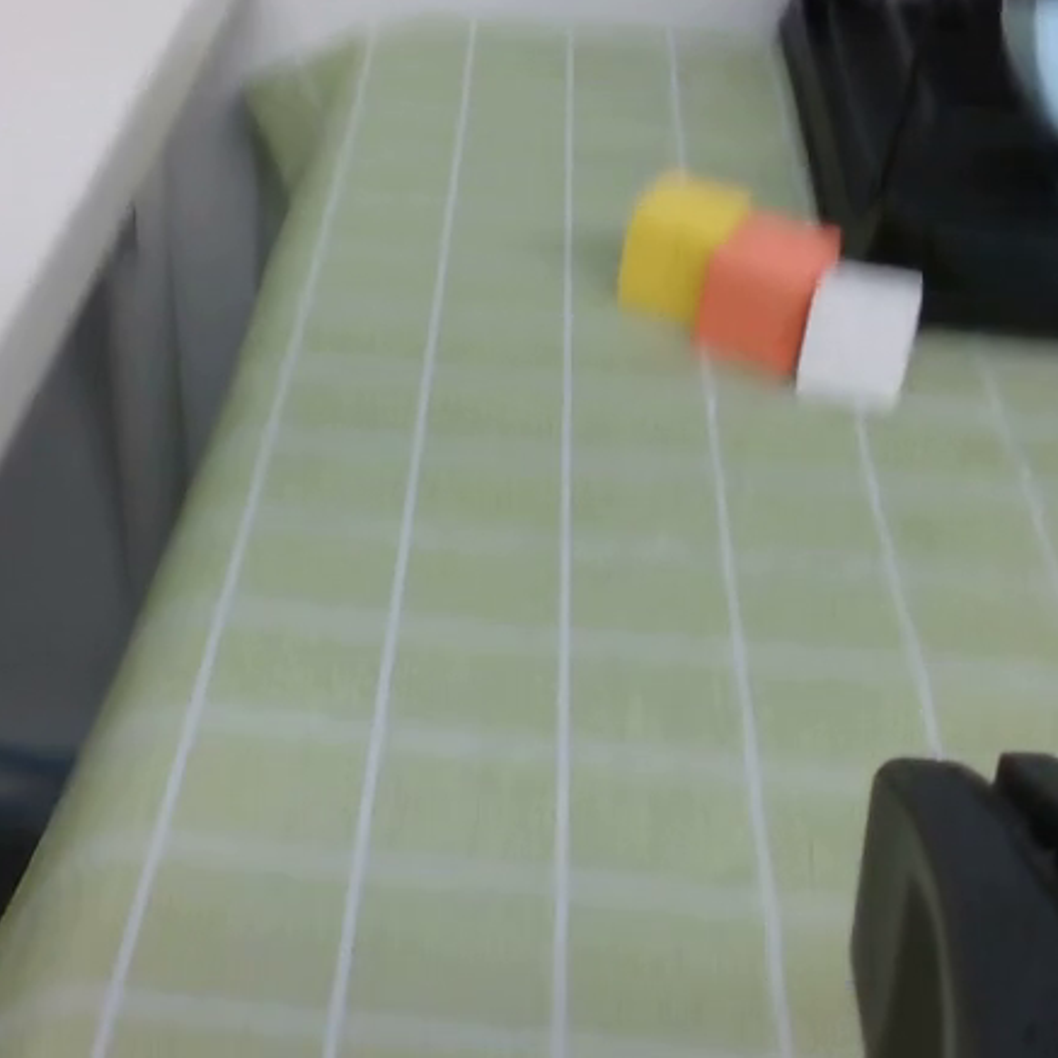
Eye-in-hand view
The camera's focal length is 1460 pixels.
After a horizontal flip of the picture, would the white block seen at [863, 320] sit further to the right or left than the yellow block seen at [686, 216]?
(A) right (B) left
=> (B)
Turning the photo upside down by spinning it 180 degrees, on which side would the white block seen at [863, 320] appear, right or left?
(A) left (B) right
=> (A)
